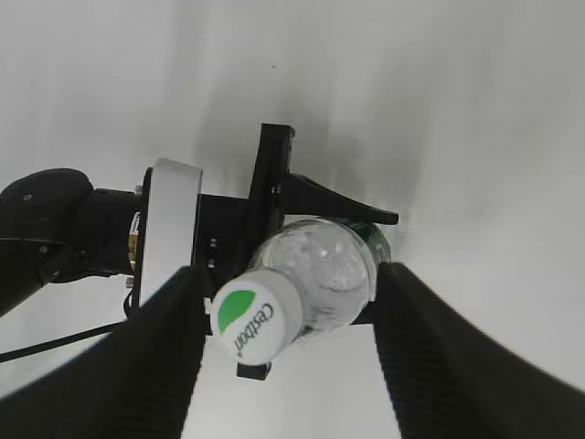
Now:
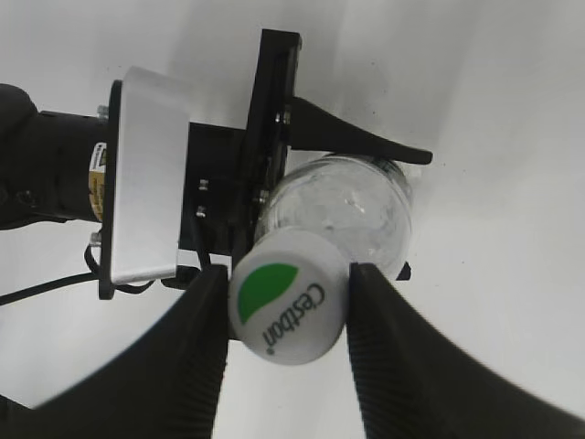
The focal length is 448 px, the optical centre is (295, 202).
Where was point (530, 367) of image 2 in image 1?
hidden
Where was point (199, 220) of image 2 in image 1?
[211, 271]
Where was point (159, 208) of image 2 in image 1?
[183, 260]
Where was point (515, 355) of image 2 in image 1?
hidden
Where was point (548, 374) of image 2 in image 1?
hidden
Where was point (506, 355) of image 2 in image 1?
hidden
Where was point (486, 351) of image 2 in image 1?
hidden
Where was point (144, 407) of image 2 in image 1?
on the gripper
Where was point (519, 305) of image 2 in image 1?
hidden
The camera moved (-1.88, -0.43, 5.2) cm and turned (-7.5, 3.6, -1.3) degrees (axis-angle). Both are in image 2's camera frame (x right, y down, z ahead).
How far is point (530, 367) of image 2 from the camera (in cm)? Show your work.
Same point in image 1: hidden, so can't triangulate
Depth ≈ 26.2 cm
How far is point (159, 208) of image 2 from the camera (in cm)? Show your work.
Same point in image 1: (183, 260)
Lens distortion: small
Without the rotation = (183, 260) rotated by (7.5, -3.6, 1.3) degrees = (153, 199)
Shift in y = 199 − 208 = -9 px, too small to triangulate
Depth ≈ 16.0 cm
